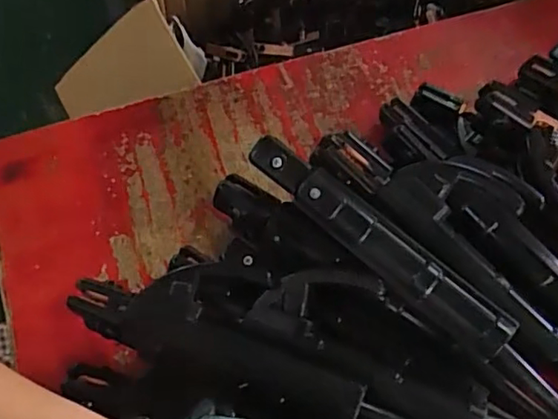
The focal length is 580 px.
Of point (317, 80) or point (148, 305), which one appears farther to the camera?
point (317, 80)

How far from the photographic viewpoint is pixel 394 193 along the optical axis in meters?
0.379

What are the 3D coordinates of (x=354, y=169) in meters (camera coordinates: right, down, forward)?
(0.050, -0.027, 0.386)

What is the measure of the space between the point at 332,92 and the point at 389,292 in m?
0.259

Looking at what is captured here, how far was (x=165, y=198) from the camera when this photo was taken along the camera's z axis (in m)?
0.511

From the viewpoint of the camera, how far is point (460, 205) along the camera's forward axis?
39.5 cm

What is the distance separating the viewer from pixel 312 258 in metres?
0.388

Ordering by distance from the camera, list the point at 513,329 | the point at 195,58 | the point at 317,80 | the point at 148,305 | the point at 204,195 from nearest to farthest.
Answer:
the point at 513,329 < the point at 148,305 < the point at 204,195 < the point at 317,80 < the point at 195,58

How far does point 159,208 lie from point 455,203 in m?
0.251

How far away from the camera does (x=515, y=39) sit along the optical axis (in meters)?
0.583

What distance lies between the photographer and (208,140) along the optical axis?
53.9 centimetres

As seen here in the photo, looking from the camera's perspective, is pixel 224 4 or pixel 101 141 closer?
pixel 101 141

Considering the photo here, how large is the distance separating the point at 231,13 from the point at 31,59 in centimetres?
125.7

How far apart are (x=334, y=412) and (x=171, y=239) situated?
0.199m

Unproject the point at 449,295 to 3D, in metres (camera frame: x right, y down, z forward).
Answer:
(0.102, 0.051, 0.348)

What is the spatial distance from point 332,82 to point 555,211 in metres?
0.239

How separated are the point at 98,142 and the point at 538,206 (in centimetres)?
38.0

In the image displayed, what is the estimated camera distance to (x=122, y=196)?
0.511 metres

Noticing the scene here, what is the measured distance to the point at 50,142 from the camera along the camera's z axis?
1.773 feet

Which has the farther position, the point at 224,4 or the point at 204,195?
the point at 224,4

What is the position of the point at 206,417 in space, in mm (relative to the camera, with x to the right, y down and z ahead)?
(-43, 122, 343)

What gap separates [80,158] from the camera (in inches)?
20.90

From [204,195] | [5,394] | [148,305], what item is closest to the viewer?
[5,394]
